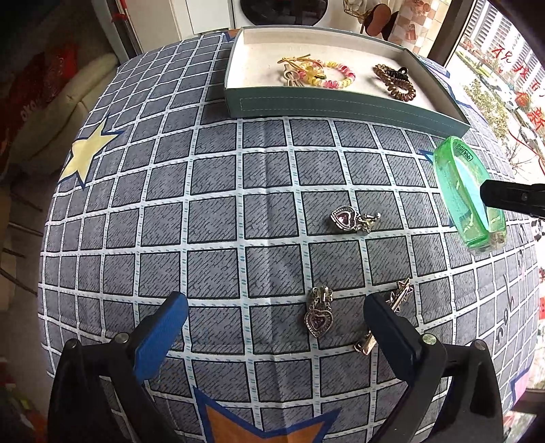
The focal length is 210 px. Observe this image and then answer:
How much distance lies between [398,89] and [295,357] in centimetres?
41.9

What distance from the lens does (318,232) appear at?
0.629ft

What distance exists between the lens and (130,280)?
18.1 centimetres

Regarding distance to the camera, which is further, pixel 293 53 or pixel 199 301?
pixel 293 53

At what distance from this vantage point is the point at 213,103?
24.4cm

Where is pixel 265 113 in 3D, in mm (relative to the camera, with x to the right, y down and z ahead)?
(-12, -146, 228)

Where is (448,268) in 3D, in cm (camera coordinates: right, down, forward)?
(19.9, 4.0, 17.8)

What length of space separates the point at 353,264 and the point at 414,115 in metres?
0.225

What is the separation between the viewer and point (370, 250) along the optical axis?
186 mm

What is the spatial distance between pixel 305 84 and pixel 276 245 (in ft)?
0.770

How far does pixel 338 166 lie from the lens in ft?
0.694

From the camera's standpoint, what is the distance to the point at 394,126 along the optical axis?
23.2 cm

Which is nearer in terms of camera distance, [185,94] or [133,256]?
[133,256]

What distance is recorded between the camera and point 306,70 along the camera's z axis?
0.814ft

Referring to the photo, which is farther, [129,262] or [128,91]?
[128,91]

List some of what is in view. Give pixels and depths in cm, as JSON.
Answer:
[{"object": "star-tipped hairpin", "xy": [402, 296], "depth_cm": 17.1}]

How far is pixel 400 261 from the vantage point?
0.182m

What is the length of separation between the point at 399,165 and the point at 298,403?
0.280m
